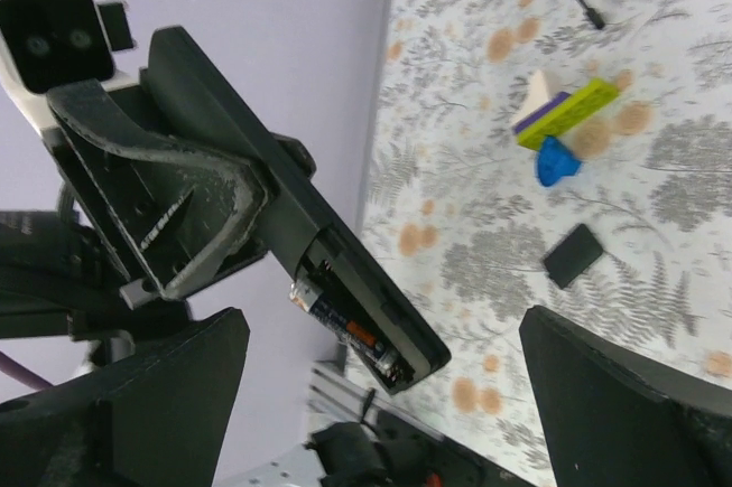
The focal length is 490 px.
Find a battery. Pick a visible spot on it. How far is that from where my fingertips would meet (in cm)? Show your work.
Where the fingertips would meet: pixel (384, 318), depth ≈ 14.9 cm
Battery: pixel (307, 294), depth ≈ 16.1 cm
Forward = object depth - fingertip depth = 16.1 - 14.9 = 1.2 cm
Right of the fingertips ≈ -2.5 cm
Down from the fingertips ≈ -0.6 cm
Distance = sqrt(forward^2 + right^2 + down^2) = sqrt(1.2^2 + (-2.5)^2 + (-0.6)^2) = 2.8 cm
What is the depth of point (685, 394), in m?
0.08
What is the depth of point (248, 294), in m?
0.77
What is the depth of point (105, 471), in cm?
7.5
